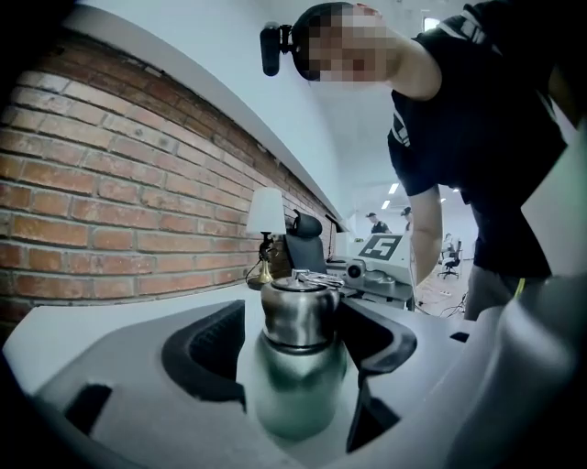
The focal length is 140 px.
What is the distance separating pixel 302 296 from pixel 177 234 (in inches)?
17.06

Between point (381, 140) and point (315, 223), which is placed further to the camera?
point (381, 140)

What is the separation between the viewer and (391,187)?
9.451 feet

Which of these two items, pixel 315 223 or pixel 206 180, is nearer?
pixel 206 180

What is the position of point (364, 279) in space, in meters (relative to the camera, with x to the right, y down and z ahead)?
(0.093, 0.063, 0.169)

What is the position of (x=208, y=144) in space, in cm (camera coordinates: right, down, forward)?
(-32.7, -33.6, 41.7)

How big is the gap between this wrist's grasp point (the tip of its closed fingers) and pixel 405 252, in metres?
0.138

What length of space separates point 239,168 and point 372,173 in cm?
299.2

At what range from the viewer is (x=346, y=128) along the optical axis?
1.711 metres

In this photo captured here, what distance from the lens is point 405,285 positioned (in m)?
0.140

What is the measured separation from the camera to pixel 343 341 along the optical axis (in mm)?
93

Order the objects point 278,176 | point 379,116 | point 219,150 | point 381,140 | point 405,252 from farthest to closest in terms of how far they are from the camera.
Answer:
point 381,140 > point 379,116 > point 278,176 > point 219,150 > point 405,252

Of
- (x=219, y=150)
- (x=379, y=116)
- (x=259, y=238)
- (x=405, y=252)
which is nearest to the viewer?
(x=405, y=252)

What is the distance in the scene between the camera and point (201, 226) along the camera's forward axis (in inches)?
16.17

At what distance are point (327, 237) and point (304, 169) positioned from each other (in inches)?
50.15

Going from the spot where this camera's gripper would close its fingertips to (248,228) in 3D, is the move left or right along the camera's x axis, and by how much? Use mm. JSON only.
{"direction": "left", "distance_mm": 184}

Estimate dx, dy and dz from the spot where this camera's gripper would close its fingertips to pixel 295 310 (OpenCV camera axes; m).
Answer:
(-0.008, 0.000, -0.022)

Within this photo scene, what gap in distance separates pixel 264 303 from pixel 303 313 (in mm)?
31

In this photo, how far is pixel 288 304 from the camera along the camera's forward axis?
8.9cm

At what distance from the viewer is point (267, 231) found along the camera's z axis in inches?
18.80

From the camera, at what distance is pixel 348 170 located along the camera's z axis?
2674 mm

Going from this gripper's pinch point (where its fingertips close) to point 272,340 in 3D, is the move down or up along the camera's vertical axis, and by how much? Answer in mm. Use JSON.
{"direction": "down", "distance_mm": 32}

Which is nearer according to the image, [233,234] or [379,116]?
[233,234]

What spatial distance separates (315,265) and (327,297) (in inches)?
34.00

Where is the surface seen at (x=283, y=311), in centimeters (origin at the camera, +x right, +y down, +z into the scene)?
(-0.8, 5.6, 8.9)

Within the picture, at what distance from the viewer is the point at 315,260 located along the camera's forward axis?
96.8 cm

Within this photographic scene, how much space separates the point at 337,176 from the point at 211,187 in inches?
83.34
